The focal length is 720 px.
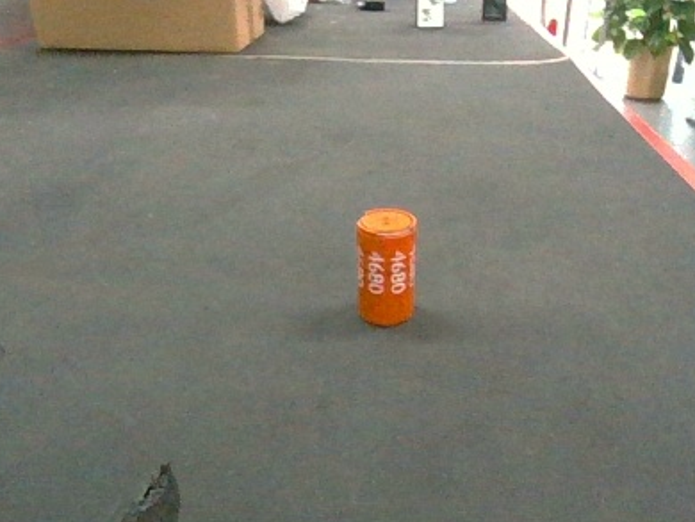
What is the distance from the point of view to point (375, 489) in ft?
1.288

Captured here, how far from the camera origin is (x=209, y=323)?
1.856 ft

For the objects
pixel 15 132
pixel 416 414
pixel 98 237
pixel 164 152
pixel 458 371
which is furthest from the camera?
pixel 15 132

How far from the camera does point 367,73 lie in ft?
4.803

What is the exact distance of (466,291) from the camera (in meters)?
0.611

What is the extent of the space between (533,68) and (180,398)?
1.255 m

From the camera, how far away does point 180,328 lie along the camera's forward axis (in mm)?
558

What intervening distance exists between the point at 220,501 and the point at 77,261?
36.6 centimetres

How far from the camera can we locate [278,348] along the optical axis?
530mm

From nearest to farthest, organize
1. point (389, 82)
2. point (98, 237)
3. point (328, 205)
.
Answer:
point (98, 237) → point (328, 205) → point (389, 82)

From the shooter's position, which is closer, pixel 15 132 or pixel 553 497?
pixel 553 497

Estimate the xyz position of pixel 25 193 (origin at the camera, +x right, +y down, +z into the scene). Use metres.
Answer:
(-0.370, -0.076, 0.842)

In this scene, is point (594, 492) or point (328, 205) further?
point (328, 205)

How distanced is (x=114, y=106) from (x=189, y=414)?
88.1 cm

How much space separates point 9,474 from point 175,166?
1.873ft

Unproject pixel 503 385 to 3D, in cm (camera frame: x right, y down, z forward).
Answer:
(10.7, 8.7, 48.2)

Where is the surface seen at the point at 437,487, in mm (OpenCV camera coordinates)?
(50, 129, 393)

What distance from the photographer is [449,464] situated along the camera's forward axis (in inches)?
16.13

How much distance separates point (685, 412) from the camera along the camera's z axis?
0.451 metres

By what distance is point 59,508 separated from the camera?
38.5 cm

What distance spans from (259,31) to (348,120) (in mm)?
837

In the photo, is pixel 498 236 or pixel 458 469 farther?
pixel 498 236

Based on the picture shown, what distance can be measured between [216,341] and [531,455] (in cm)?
25.0
